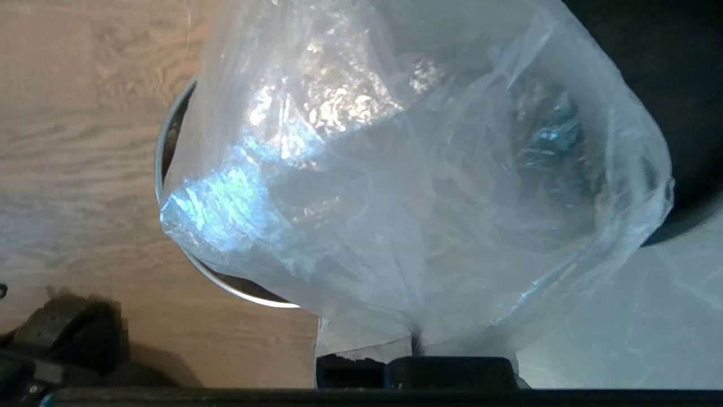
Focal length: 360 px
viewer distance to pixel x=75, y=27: 537mm.
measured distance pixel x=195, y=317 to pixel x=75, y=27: 484mm.
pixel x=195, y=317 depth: 613mm.
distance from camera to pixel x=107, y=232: 585mm.
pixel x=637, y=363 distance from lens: 623mm.
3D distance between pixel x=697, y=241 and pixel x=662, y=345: 186mm.
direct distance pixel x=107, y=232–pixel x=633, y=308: 884mm.
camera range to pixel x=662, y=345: 620mm.
